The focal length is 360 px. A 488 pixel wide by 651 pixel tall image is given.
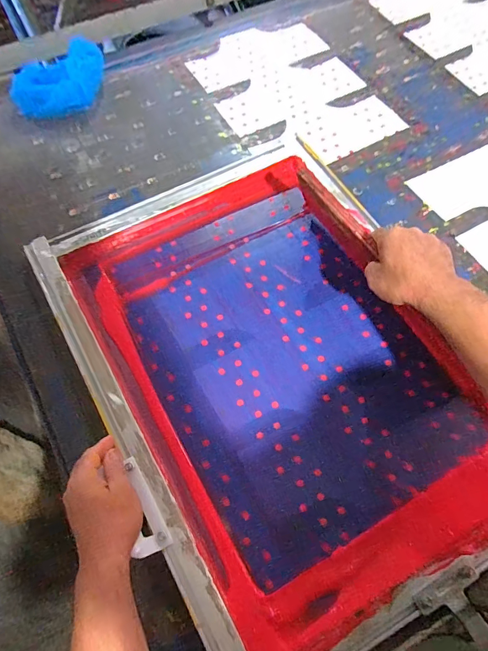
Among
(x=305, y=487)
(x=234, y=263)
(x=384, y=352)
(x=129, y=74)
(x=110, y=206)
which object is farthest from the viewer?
(x=129, y=74)

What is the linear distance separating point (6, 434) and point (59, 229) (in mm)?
740

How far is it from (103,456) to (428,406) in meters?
0.453

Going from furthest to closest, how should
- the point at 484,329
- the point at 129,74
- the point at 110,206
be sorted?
1. the point at 129,74
2. the point at 110,206
3. the point at 484,329

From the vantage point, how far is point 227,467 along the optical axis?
0.473 meters

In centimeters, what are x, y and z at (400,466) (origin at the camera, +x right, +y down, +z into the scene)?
(21.8, 19.9, 46.4)

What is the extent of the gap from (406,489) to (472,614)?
15.1cm

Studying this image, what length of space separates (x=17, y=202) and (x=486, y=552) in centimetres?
93.6

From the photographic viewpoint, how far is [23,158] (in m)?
0.812

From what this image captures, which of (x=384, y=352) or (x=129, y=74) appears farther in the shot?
(x=129, y=74)

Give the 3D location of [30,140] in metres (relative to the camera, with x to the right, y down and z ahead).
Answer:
(-0.430, -0.352, 0.840)

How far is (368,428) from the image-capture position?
19.52 inches

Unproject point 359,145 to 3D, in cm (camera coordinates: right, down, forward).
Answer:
(23.5, -34.4, 81.8)

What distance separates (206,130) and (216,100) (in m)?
0.099

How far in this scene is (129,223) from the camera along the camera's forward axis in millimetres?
686

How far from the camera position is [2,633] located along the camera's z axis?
2.385 ft

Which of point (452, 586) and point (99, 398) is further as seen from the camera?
point (99, 398)

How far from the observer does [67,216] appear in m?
0.722

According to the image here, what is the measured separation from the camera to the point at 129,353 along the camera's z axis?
1.869 feet

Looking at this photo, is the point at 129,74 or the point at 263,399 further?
the point at 129,74

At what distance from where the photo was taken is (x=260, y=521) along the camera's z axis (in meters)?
0.436

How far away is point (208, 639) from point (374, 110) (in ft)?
3.274

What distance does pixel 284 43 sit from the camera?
0.990 metres
